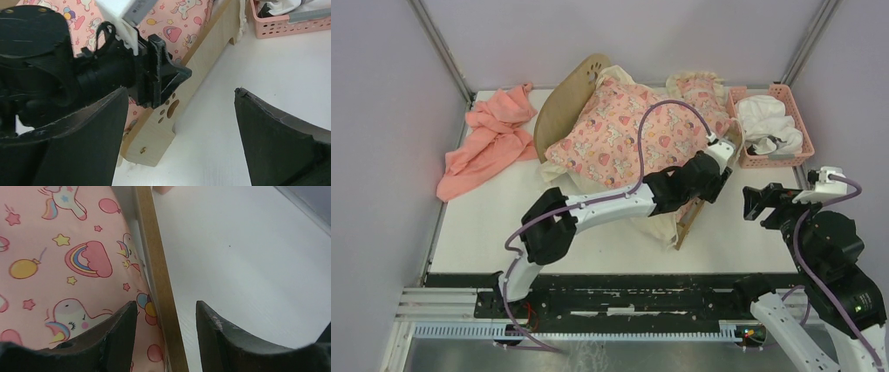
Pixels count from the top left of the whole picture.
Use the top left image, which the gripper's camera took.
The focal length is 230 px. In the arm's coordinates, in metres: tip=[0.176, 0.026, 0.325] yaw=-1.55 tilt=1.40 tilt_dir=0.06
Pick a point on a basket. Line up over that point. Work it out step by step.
Basket: pixel (304, 28)
Where the gripper would land: (222, 155)
Offset right in the image ≈ 0.203 m
Offset up in the image ≈ 0.250 m
Image right, in the arm's axes = (cos(yaw), sin(yaw)) = (cos(-1.55), sin(-1.55)) = (0.021, -1.000)
Image up, in the arm's axes = (-sin(yaw), cos(yaw)) = (1.000, 0.021)
Move = offset right · image right + offset up · image up = 0.203 · (0.021, -1.000) + 0.250 · (1.000, 0.021) = (0.254, -0.198) m
New position = tip + move = (0.176, 0.026) + (0.254, -0.198) = (0.430, -0.172) m
Length of the move = √(0.254² + (-0.198)²) = 0.322 m
Lined up already (within 0.02 m)? 0.322 ≥ 0.02, so no
